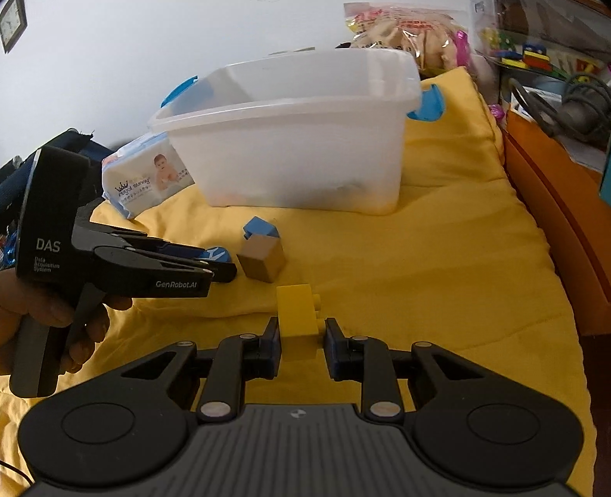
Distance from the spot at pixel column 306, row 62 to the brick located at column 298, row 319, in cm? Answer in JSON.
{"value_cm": 34.3}
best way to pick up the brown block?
Grip it by two opposite flat sides and avoid knocking the blue pieces next to it.
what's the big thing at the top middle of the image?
translucent white plastic bin
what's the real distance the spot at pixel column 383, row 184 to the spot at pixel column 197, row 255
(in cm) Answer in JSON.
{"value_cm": 19.0}
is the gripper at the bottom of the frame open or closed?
closed on a yellow block
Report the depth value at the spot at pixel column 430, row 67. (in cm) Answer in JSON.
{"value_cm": 41.0}
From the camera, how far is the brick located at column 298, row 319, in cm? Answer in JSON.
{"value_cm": 12.8}
